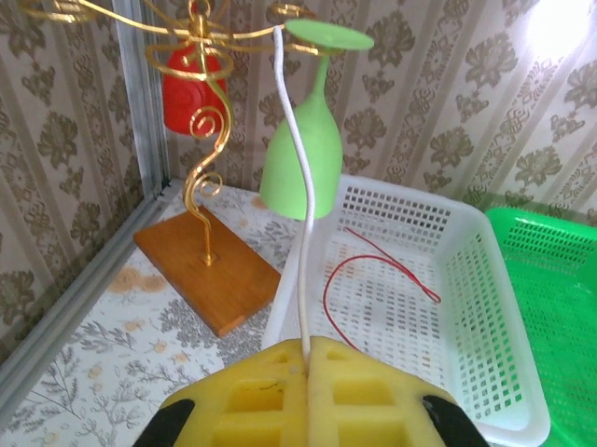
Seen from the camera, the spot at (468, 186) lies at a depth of 61.7 cm.
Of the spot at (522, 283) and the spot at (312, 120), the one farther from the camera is the spot at (522, 283).
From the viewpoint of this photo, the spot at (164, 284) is 49.1 cm away.
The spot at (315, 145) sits 33.2 cm from the camera.
